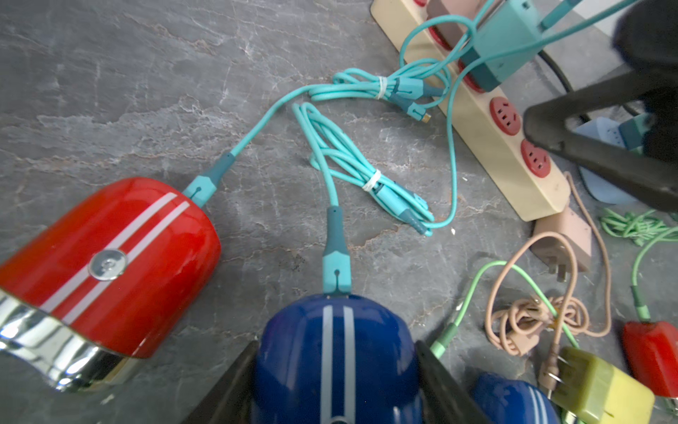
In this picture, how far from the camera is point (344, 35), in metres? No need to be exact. 0.21 m
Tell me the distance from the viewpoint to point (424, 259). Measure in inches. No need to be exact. 7 in
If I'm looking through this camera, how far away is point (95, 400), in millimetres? 97 mm
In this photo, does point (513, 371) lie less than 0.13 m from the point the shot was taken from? nope
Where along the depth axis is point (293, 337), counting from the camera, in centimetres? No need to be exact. 7 cm
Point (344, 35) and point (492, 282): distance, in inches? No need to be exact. 9 in
